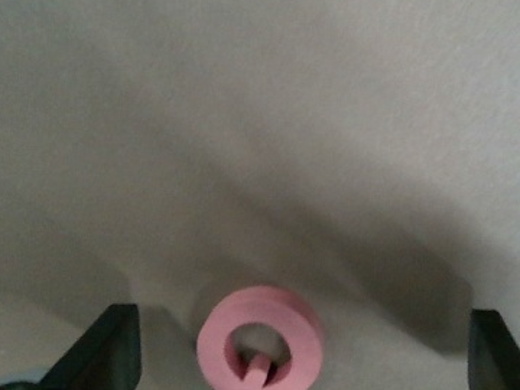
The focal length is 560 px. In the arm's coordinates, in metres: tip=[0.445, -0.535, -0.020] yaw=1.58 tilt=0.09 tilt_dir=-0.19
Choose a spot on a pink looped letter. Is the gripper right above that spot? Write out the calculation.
Pink looped letter: at (259, 350)
Where the gripper would land: (305, 336)
Error right in the image: about -0.012 m
Error up in the image: about 0.002 m
Image right, in the arm's axes = (cos(yaw), sin(yaw)) = (cos(1.58), sin(1.58)) = (-0.009, 1.000)
Image up, in the arm's axes = (-sin(yaw), cos(yaw)) = (-1.000, -0.009)
Move = error right * image right + error up * image up = -0.012 * (-0.009, 1.000) + 0.002 * (-1.000, -0.009) = (-0.002, -0.012) m
Target = tip + move = (0.445, -0.535) + (-0.002, -0.012) = (0.443, -0.547) m
Length of the move = sqrt((-0.002)^2 + (-0.012)^2) = 0.012 m
Lined up (within 0.02 m)? 0.012 < 0.02, so yes
